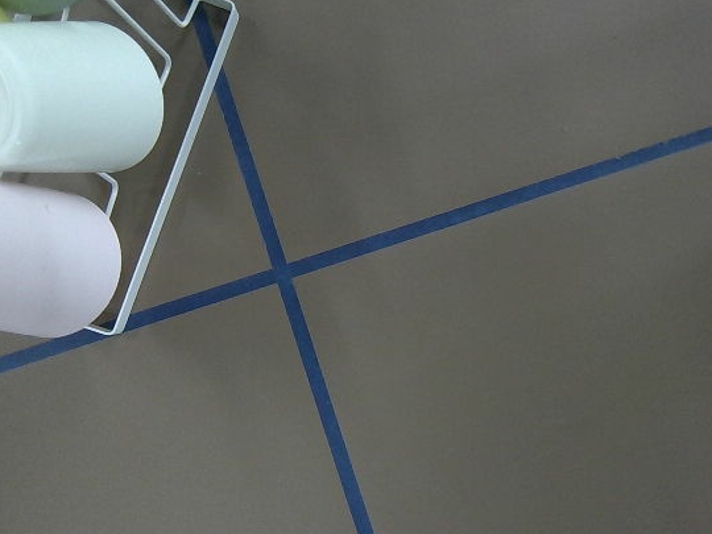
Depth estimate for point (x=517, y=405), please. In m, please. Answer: Around 0.394 m.
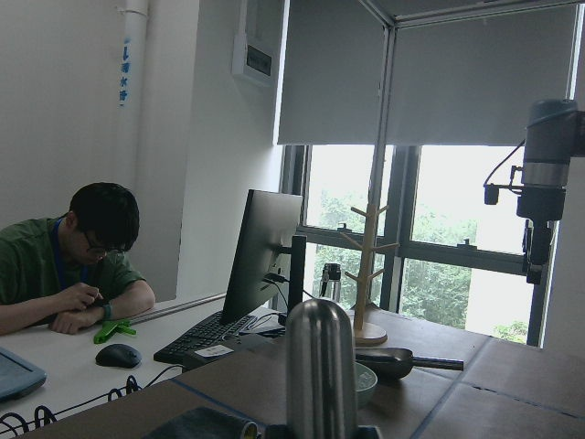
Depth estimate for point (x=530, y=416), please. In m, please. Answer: Around 0.728 m.
